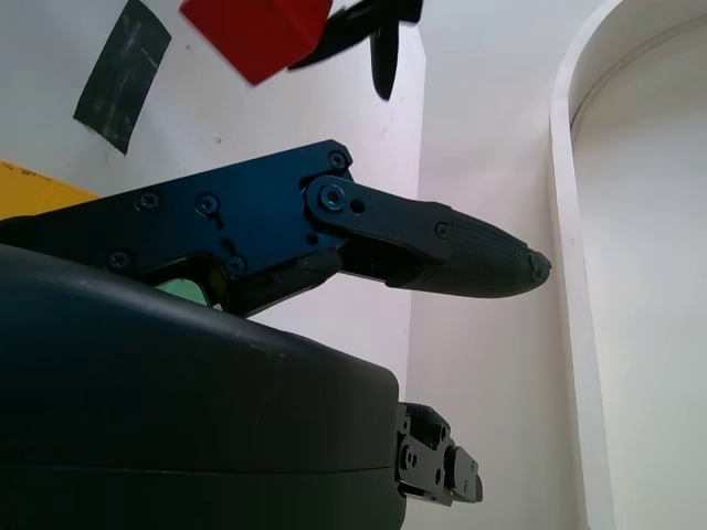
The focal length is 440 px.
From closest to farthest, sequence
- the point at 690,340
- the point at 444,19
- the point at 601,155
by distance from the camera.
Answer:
the point at 690,340 → the point at 601,155 → the point at 444,19

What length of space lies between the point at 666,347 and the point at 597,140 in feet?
1.165

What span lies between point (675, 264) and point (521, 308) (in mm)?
229

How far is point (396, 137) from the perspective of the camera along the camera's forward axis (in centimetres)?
70.0

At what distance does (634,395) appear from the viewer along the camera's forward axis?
0.607 m

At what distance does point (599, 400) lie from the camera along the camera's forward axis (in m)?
0.508

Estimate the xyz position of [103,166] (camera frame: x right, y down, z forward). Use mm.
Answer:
(-122, -47, 202)

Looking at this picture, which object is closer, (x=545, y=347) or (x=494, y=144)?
(x=545, y=347)

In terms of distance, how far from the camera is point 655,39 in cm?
73.3

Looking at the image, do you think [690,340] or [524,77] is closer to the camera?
[690,340]

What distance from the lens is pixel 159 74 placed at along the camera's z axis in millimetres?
239

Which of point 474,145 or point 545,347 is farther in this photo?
point 474,145

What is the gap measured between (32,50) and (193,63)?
10.2 centimetres

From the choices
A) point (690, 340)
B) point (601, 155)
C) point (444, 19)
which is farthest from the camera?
point (444, 19)

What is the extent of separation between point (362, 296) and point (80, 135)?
380 mm

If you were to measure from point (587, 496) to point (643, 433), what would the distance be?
17.8 centimetres

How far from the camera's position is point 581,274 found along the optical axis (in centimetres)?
55.8

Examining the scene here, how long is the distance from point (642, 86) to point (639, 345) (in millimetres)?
442

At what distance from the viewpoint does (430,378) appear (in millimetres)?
697

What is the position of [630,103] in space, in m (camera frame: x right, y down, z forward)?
(0.457, -0.279, 0.734)

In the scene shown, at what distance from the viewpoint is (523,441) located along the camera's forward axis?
61.7 centimetres

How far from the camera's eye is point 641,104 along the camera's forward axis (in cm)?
72.6

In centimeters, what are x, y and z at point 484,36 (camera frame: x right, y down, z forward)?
(25.4, -47.8, 89.9)
